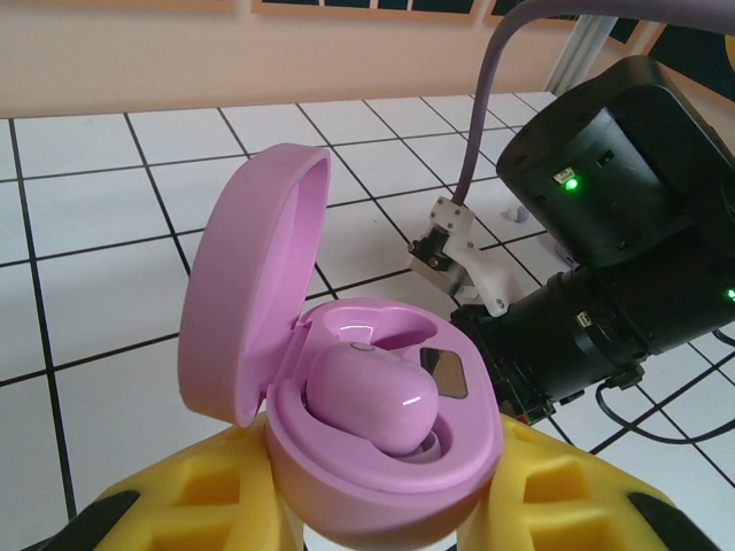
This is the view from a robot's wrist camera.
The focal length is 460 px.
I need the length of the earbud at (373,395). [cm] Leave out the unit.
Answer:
2.0
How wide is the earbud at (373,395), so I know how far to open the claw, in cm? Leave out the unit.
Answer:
1.4
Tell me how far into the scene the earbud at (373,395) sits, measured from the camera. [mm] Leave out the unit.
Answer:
66
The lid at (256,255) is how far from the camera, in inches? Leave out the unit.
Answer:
2.2
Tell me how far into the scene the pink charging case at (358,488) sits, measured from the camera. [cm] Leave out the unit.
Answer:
6.0
